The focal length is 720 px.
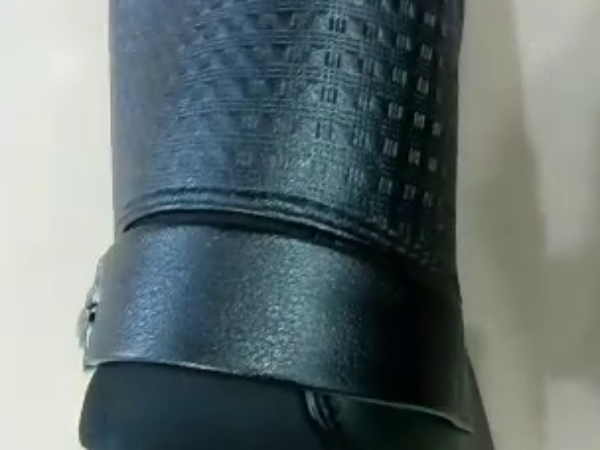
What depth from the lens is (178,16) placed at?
126mm

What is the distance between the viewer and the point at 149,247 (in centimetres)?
11.5

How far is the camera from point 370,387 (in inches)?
4.19

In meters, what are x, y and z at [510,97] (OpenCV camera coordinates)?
(0.048, -0.030, 0.160)

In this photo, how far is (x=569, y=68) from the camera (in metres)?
0.15

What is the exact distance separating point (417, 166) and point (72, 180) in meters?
0.15

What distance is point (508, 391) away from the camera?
19.1 centimetres

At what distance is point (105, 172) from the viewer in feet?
0.73

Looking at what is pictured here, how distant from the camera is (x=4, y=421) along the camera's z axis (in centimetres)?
31.5

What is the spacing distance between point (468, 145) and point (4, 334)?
212mm

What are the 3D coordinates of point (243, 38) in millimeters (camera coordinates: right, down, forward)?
(-10, -31, 118)

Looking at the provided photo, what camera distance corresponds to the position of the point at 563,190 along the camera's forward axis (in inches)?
6.41

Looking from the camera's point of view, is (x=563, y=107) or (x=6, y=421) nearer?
(x=563, y=107)

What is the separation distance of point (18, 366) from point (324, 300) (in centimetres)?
22.7

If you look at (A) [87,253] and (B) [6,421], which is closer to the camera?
(A) [87,253]
